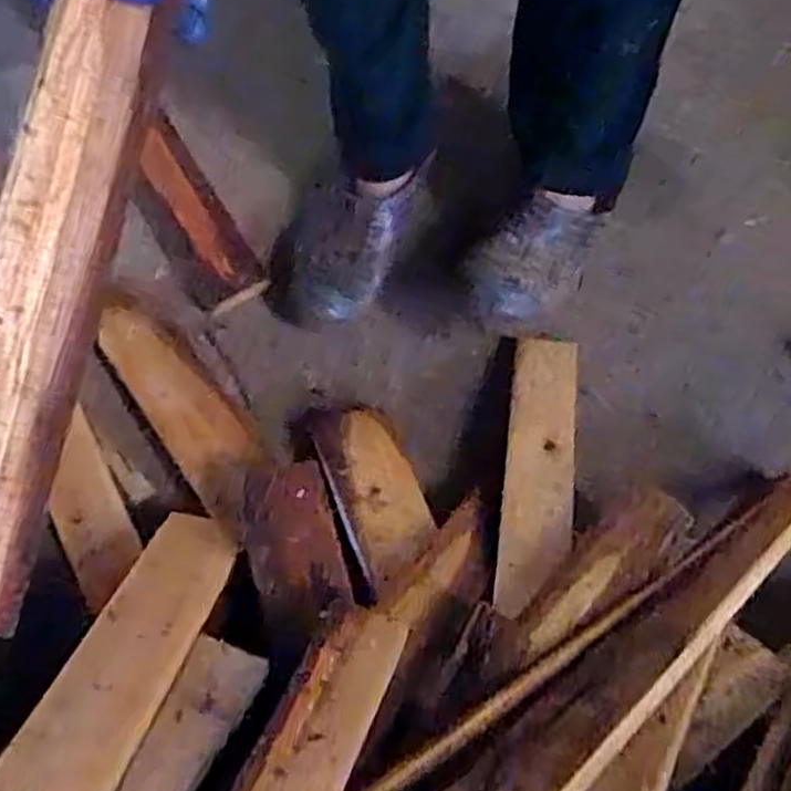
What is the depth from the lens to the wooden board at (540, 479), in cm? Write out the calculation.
Edges: (537, 337), (514, 618)
Real size across the line of sight: about 21.0 cm
Size in the image = sqrt((537 - 514)^2 + (618 - 337)^2) = 282 px
Focal length: about 800 px
Depth = focal length * real size / size in the image = 800 * 21.0 / 282 = 59.6 cm
